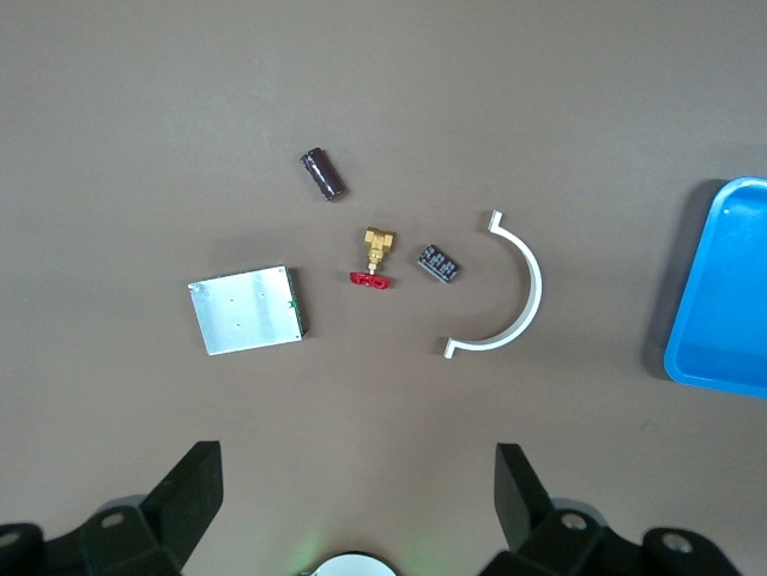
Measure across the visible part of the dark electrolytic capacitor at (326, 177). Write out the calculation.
Actual size: about 6.5 cm
Endpoints: (309, 151), (339, 196)
Apparent size = sqrt((339 - 309)^2 + (196 - 151)^2) = 54 px
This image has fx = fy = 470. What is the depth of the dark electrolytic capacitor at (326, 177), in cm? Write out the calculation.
Distance = focal length * actual size / apparent size = 470 * 6.5 / 54 = 56.6 cm
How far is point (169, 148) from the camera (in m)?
0.591
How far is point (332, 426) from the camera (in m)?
0.665
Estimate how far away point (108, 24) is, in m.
0.563
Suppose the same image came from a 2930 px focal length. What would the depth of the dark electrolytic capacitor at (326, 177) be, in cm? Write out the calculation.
Distance = focal length * actual size / apparent size = 2930 * 6.5 / 54 = 352.7 cm
